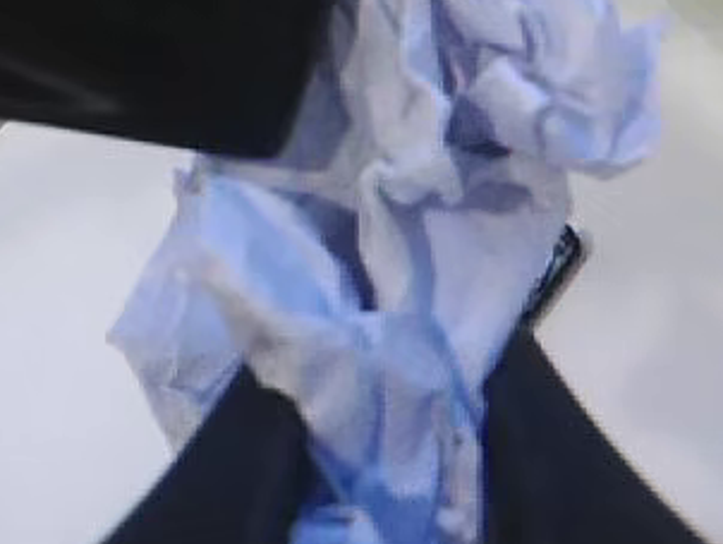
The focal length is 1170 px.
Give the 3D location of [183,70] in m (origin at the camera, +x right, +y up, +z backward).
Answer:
(-0.016, 0.018, -0.103)

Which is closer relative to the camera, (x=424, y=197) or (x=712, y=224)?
(x=424, y=197)

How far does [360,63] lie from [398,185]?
0.012m

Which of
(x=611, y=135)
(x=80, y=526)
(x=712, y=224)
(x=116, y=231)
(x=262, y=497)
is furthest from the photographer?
(x=116, y=231)

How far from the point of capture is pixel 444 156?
10.3 cm

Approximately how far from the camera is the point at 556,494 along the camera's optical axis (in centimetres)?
8.7

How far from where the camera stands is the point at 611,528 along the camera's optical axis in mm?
83

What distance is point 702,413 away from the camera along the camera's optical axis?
15.80 inches

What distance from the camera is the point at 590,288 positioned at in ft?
1.487

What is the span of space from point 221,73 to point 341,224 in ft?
0.058

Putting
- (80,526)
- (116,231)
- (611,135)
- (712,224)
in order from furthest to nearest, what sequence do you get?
(116,231) → (80,526) → (712,224) → (611,135)

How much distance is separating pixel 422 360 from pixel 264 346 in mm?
13

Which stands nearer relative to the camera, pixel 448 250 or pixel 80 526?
pixel 448 250

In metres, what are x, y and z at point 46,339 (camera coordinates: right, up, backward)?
(-0.160, -0.033, -0.617)

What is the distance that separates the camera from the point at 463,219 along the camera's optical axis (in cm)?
10.7

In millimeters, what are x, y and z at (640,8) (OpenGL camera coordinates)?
(128, 120, -526)

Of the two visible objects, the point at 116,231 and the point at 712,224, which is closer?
the point at 712,224

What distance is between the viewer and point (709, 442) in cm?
39.4

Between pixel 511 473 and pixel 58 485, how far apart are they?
487 mm

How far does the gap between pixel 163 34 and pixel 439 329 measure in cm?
3.5

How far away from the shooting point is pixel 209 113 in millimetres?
105

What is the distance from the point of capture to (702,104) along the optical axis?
476mm

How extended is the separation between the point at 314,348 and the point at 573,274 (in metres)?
0.373
